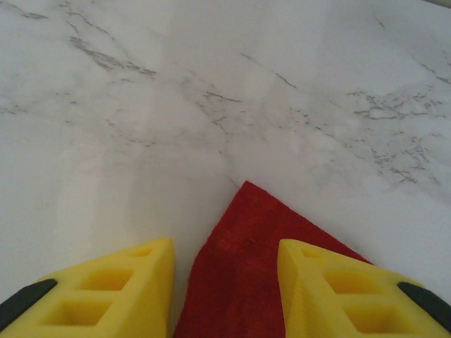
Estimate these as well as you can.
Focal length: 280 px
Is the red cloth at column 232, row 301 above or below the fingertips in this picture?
In the picture, the red cloth at column 232, row 301 is below the fingertips.
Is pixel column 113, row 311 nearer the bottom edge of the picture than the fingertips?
Yes.
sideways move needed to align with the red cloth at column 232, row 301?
It's 0.2 cm right.
